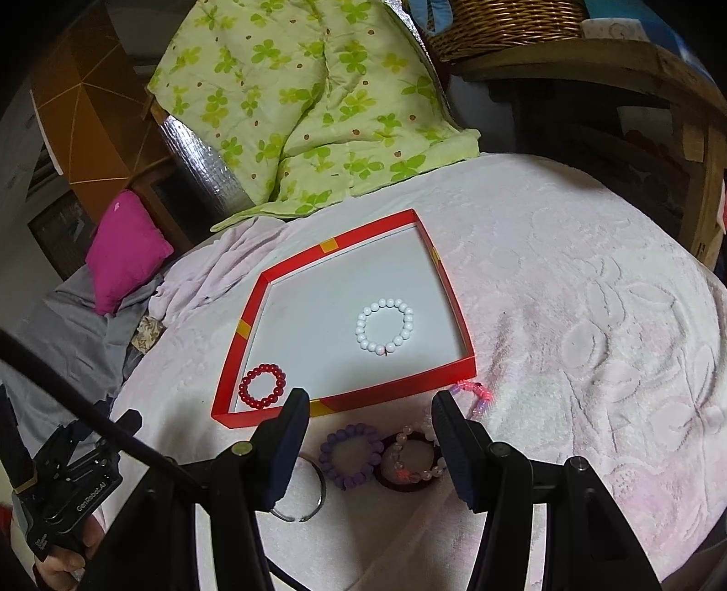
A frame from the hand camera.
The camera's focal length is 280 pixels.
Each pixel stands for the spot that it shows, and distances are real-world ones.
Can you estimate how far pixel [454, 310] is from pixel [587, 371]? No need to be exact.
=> around 13 centimeters
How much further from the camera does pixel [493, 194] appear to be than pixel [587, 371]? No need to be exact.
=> around 24 centimeters
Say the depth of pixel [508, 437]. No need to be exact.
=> around 16 centimeters
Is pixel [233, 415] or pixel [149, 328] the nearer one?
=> pixel [233, 415]
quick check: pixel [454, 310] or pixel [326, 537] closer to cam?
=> pixel [326, 537]
